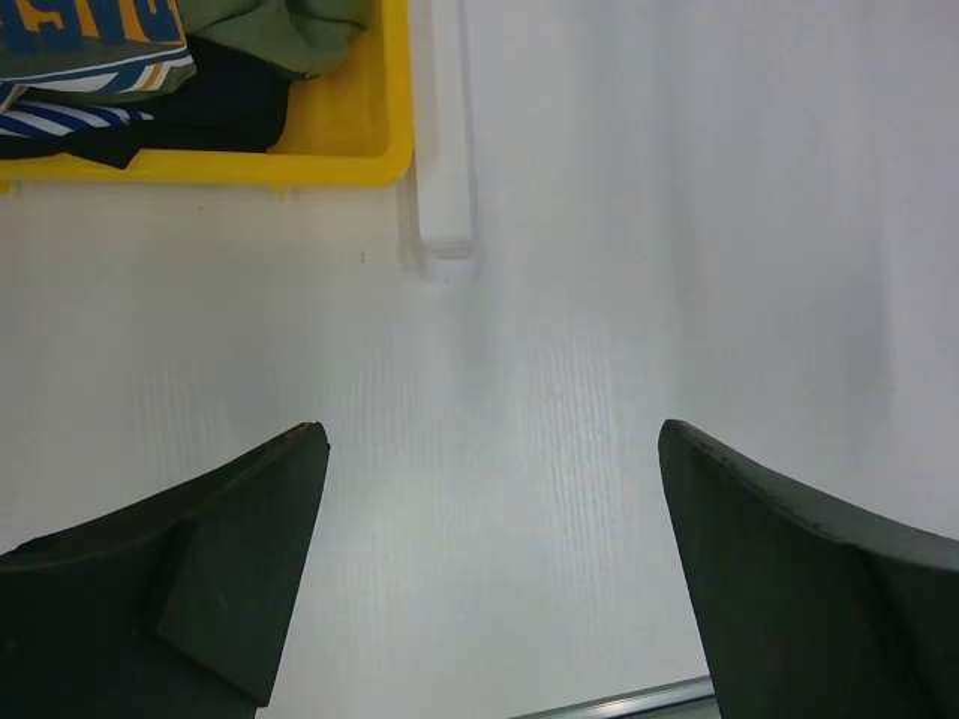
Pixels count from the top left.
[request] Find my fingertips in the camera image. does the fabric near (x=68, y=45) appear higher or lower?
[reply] Higher.
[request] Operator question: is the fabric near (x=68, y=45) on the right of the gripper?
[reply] No.
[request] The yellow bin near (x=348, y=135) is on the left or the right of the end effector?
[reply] Left.
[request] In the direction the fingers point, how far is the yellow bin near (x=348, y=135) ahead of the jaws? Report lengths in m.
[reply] 0.213 m.
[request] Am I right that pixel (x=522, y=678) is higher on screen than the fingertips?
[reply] No.
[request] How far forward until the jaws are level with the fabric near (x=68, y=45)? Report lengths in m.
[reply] 0.121 m.
